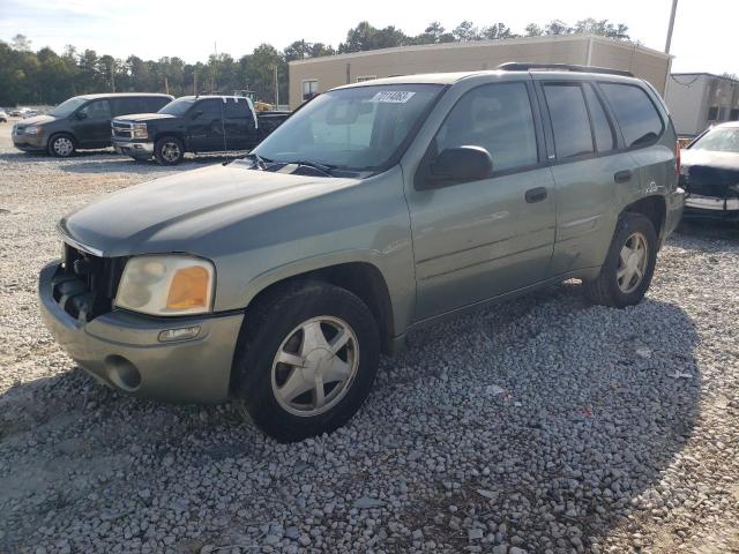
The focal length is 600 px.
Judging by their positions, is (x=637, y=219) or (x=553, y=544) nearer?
(x=553, y=544)

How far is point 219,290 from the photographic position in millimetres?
2641

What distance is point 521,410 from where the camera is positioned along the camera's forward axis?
136 inches

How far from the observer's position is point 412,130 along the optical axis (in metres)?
3.45

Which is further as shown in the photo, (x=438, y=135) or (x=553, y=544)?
(x=438, y=135)

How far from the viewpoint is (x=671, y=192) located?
17.0ft

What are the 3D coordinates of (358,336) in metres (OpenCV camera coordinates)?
(-0.06, 0.31, 3.17)

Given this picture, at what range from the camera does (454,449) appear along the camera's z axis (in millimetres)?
3070

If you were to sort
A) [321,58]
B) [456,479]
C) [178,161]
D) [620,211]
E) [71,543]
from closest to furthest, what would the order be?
[71,543], [456,479], [620,211], [178,161], [321,58]

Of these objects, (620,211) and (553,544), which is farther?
(620,211)

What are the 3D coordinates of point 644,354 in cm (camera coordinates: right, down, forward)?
(195, 55, 427)

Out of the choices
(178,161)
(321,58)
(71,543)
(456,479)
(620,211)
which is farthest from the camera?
(321,58)

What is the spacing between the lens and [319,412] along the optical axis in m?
3.11

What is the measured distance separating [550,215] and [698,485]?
1873mm

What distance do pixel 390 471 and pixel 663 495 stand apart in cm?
124

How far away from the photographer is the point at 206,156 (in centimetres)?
1848

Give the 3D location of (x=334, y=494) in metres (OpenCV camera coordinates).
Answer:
(-0.16, 0.99, 2.73)

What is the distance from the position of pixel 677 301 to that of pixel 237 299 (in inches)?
171

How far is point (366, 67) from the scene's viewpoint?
3162 cm

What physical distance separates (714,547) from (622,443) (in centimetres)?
73

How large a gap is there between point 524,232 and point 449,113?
918mm

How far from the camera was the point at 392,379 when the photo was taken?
3.84 metres

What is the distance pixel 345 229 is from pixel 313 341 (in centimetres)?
58
